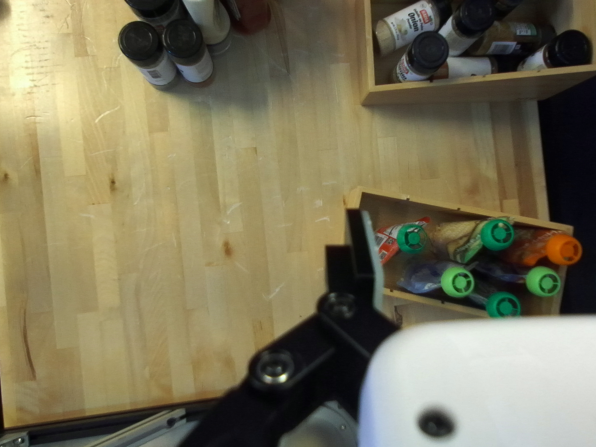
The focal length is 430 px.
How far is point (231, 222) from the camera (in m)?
0.591
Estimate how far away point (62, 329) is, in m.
0.570
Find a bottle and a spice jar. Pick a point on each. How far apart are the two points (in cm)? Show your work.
Bottle: at (138, 42), depth ≈ 47.9 cm
Spice jar: at (183, 39), depth ≈ 48.1 cm
Gap in the image plane ≈ 4.8 cm
Depth gap = 48.1 − 47.9 = 0.2 cm
Straight-line distance = √(gap in the image plane² + depth gap²) = √(4.8² + 0.2²) = 4.8 cm
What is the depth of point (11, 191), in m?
0.568
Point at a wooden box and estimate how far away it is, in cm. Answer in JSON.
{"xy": [522, 81], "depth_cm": 53.2}
